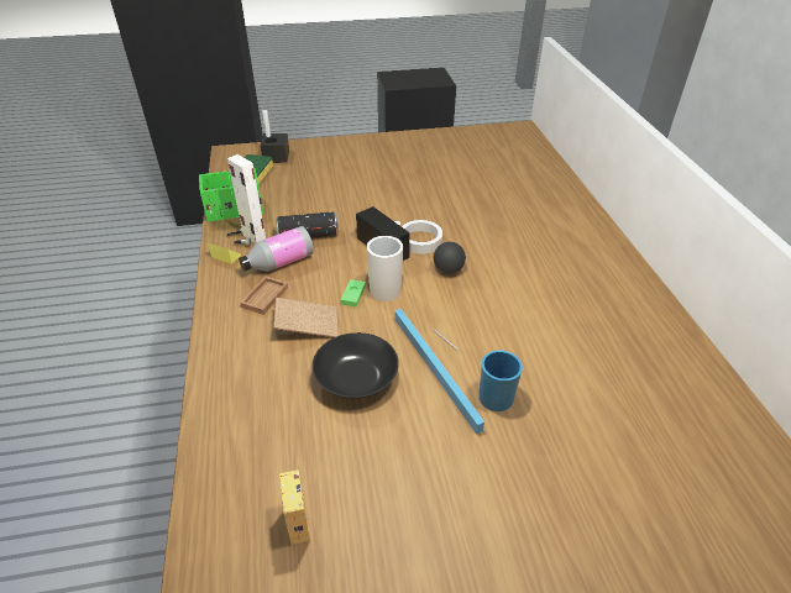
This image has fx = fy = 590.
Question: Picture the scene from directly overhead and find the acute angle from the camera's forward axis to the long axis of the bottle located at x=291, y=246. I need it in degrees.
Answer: 55°

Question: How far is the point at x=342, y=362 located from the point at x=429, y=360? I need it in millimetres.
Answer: 152 millimetres

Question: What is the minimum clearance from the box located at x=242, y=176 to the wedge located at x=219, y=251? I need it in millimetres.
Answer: 43 millimetres

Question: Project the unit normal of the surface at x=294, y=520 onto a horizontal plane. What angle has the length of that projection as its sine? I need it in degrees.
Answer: 90°

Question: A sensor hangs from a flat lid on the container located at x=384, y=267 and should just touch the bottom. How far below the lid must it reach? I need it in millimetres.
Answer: 107 millimetres

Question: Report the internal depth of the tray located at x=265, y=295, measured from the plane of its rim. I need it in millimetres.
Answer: 8 millimetres

